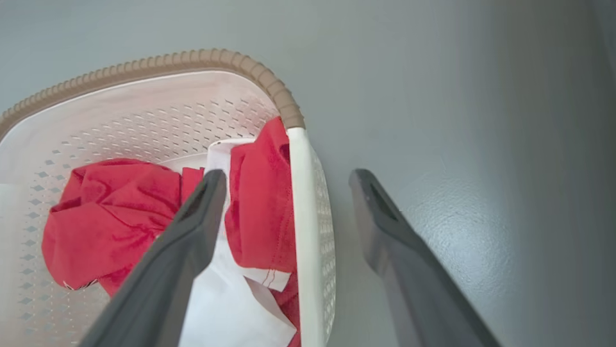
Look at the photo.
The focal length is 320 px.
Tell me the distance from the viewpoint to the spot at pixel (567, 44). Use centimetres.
24.0 centimetres.

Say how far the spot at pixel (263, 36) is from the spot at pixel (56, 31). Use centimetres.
39.2 centimetres.

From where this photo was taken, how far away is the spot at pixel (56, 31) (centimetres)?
45.2 centimetres.

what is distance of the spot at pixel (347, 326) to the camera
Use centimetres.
25.9 centimetres.

